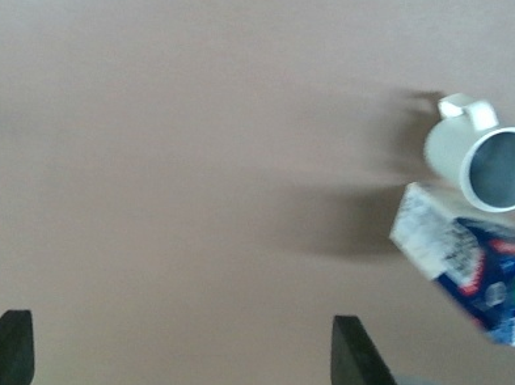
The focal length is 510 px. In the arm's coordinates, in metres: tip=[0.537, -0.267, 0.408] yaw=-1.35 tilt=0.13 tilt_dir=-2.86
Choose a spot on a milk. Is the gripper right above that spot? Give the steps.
Milk: pixel (493, 269)
Spot straight below the gripper: (202, 126)
Gap right in the image ≈ 0.245 m
Gap up in the image ≈ -0.099 m
Image right, in the arm's axes = (cos(yaw), sin(yaw)) = (cos(-1.35), sin(-1.35)) = (0.219, -0.976)
Image up, in the arm's axes = (-sin(yaw), cos(yaw)) = (0.976, 0.219)
Move = gap right × image right + gap up × image up = 0.245 × (0.219, -0.976) + (-0.099) × (0.976, 0.219) = (-0.043, -0.261) m
New position = tip + move = (0.537, -0.267) + (-0.043, -0.261) = (0.494, -0.528) m
Length of the move = √((-0.043)² + (-0.261)²) = 0.265 m
Lined up (within 0.02 m)? 0.265 ≥ 0.02, so no
